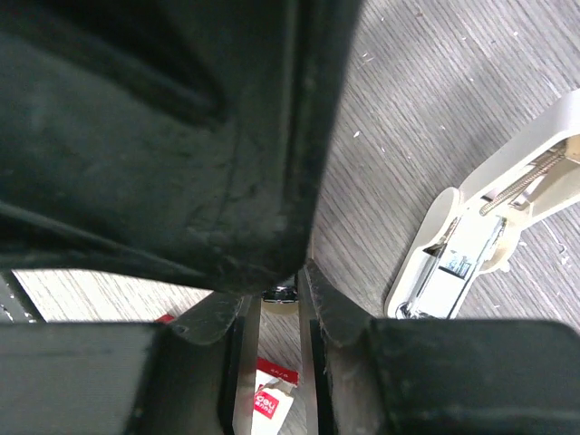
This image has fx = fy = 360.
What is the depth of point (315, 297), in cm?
9.6
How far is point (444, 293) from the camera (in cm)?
13.8
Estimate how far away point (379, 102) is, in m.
0.156
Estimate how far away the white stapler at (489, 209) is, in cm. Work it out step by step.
Actual size ~ 2.8 cm
Opposite edges: (463, 182), (518, 240)
Apparent size = sqrt((518 - 463)**2 + (240 - 182)**2) = 80 px
Distance = focal length * actual size / apparent size = 360 * 2.8 / 80 = 12.6 cm
